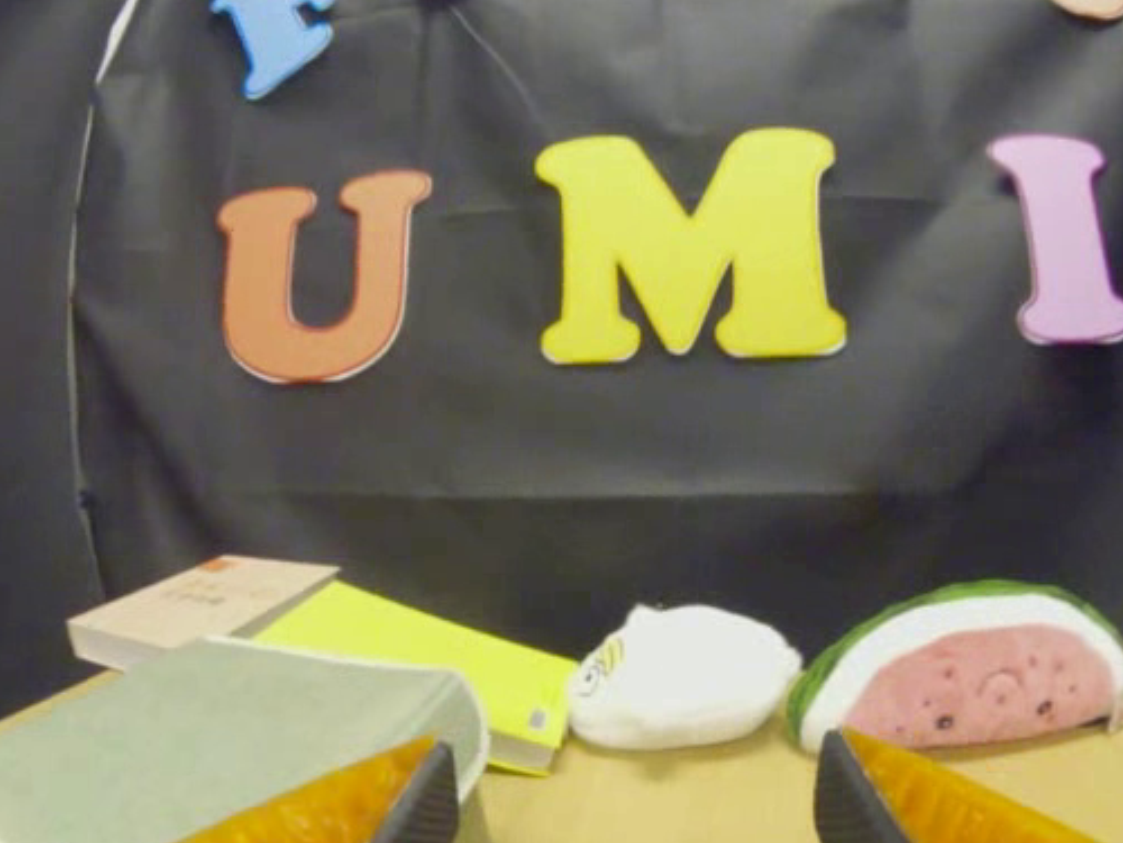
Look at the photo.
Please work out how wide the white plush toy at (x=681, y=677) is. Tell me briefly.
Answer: Probably around 18.0 cm.
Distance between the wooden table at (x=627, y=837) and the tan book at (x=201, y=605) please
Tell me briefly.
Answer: Roughly 41.5 cm.
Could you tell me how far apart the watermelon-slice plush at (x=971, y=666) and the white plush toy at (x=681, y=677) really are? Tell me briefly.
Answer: Somewhere around 22.3 cm.
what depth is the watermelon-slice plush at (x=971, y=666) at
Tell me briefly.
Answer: Somewhere near 48.6 cm.
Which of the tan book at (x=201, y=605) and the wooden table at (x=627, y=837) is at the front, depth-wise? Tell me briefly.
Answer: The wooden table, it seems.
